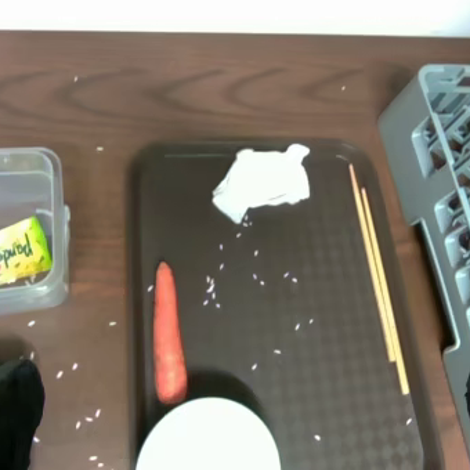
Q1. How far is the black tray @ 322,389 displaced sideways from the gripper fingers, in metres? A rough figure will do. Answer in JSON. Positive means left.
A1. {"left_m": -0.07}

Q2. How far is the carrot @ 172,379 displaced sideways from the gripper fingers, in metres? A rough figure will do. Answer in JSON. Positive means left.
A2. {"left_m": 0.08}

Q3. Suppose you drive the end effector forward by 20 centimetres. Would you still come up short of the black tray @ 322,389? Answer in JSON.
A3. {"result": true}

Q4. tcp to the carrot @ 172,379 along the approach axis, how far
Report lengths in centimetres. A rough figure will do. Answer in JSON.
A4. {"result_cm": 23}

